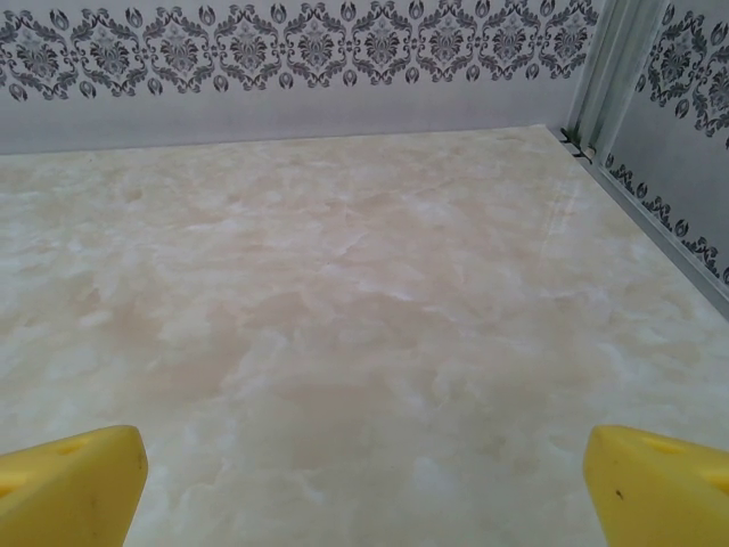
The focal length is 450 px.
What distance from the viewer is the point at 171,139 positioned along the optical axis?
0.53 m

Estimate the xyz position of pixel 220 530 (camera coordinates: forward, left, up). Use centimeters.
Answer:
(20.7, 6.8, -11.8)

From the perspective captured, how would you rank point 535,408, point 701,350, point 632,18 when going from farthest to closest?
point 632,18
point 701,350
point 535,408

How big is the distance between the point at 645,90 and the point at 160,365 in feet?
1.75

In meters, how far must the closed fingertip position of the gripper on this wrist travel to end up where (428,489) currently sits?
0.15

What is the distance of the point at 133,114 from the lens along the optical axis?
507 mm

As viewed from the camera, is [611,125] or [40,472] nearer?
[40,472]

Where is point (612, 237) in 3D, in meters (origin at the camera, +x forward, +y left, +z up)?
(0.380, -0.211, 0.035)

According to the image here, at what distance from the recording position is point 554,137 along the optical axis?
538mm

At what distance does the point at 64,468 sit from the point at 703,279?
48.7 cm

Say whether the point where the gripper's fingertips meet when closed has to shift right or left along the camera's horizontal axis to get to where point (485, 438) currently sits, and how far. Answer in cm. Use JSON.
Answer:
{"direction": "right", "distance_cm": 6.5}

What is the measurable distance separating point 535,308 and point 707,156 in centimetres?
25.0

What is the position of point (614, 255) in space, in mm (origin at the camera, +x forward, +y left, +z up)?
(361, -202, 18)

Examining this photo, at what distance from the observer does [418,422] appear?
25.0 centimetres

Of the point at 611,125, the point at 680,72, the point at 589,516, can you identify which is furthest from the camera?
the point at 611,125

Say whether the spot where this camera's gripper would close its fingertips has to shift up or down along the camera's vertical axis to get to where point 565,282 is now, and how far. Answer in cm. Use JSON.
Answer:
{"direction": "up", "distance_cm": 3.3}

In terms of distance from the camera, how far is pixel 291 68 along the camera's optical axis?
495 millimetres

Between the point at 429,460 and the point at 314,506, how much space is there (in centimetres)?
6.3

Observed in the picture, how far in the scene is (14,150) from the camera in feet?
1.70

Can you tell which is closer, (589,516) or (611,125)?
(589,516)

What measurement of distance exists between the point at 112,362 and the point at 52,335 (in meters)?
0.05

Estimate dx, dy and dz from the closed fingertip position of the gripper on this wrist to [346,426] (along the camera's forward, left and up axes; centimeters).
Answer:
(15.5, 1.1, -4.7)

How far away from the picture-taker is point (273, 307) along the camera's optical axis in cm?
31.5

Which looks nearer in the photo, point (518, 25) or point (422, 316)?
point (422, 316)

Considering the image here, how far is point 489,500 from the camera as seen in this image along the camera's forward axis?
21.8 centimetres

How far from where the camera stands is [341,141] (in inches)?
20.02

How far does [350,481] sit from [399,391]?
60mm
